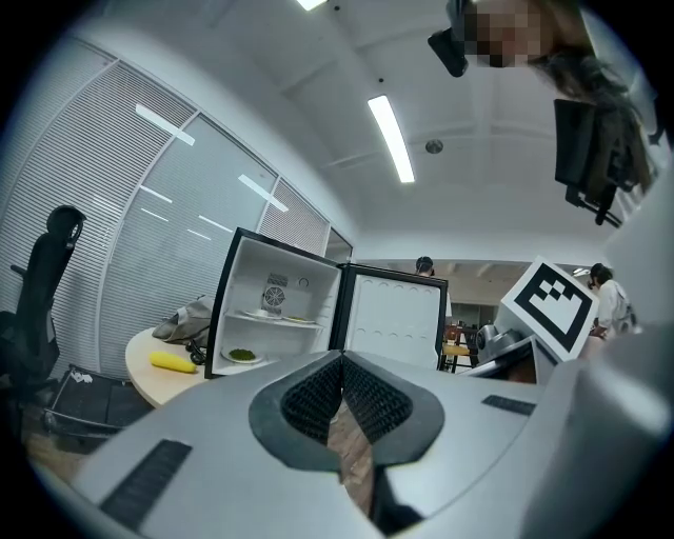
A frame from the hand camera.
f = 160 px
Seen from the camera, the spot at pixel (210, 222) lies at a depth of 1.1 m.
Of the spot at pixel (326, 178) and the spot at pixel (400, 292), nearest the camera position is the spot at pixel (400, 292).
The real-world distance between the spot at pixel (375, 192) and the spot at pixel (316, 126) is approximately 1.7 m.
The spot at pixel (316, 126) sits 1.9 m from the camera.
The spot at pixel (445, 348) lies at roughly 1.6 m from the camera.
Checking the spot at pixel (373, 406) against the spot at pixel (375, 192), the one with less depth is the spot at pixel (373, 406).
